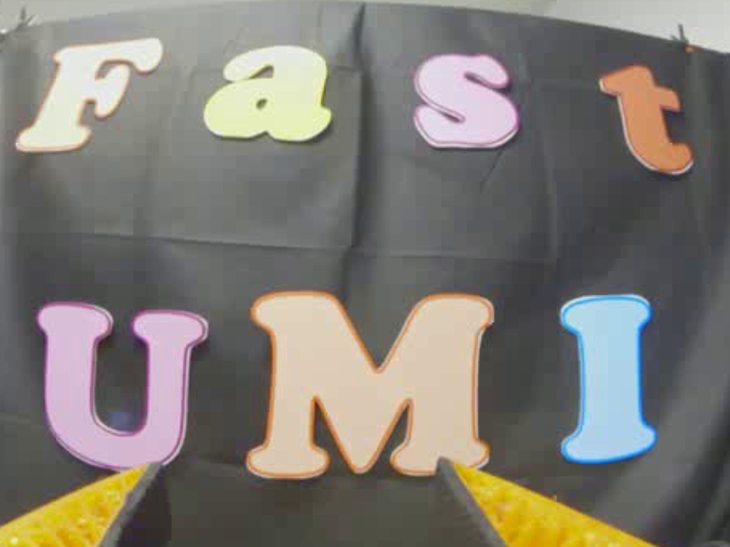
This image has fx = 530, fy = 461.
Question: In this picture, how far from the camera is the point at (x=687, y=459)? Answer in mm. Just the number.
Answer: 610

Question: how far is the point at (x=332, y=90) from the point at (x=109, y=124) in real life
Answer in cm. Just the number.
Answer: 37.5

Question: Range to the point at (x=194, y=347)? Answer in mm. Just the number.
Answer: 678

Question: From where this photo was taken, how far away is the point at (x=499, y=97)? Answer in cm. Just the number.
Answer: 77.4

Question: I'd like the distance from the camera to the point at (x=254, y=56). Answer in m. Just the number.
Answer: 0.789

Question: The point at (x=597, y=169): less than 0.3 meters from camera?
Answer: No.

